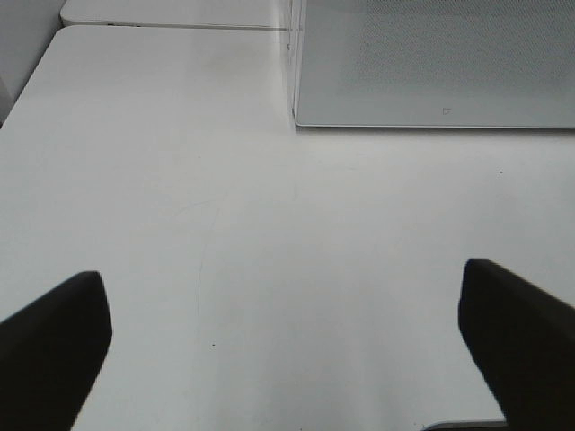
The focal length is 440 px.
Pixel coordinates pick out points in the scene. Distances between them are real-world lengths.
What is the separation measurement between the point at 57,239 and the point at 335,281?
266 millimetres

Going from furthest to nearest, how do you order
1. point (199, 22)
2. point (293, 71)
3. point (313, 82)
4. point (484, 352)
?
point (199, 22)
point (293, 71)
point (313, 82)
point (484, 352)

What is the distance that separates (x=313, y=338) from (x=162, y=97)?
14.66 inches

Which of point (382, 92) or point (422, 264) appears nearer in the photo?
point (422, 264)

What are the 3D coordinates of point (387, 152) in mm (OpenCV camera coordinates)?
(120, -52, 524)

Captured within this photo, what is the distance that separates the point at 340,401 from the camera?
339 mm

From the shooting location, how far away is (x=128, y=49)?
25.64 inches

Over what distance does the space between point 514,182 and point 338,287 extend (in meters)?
0.248

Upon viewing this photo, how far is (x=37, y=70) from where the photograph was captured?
608 mm

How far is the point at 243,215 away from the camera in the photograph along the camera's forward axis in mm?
456

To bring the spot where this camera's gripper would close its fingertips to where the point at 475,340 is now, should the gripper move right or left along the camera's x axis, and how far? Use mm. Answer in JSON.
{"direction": "right", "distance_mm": 49}

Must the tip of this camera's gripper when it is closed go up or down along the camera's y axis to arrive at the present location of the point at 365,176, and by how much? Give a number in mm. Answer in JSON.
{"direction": "up", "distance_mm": 54}

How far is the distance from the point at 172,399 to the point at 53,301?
0.272m

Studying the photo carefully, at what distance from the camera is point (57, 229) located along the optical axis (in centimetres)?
43.5

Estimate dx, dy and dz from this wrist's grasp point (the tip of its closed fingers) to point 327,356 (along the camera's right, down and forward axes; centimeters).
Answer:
(3.4, 9.9, 24.0)

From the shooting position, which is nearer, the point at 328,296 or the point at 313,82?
the point at 328,296

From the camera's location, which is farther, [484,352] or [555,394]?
[484,352]

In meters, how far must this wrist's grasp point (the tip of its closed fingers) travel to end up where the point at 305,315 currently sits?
0.274

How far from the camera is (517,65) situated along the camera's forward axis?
476mm

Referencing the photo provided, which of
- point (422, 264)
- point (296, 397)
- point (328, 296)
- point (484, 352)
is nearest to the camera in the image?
point (484, 352)

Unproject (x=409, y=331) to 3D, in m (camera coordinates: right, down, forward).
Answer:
(0.105, 0.116, 0.379)

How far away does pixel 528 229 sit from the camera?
0.456m

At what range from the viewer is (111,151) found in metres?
0.510

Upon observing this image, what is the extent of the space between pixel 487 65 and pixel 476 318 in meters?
0.432

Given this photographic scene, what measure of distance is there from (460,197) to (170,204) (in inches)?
12.18

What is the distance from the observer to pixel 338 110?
51.2 cm

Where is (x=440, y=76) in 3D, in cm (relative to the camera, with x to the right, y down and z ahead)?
(16.8, -12.9, 48.3)
